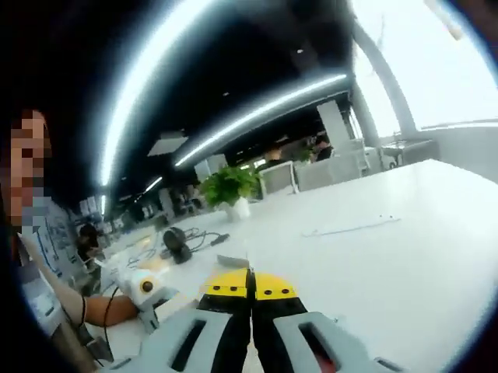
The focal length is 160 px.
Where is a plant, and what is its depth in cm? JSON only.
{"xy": [232, 183], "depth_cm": 85.6}
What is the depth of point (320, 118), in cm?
422.4
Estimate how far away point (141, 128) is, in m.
2.427
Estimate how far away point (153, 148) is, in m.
3.283
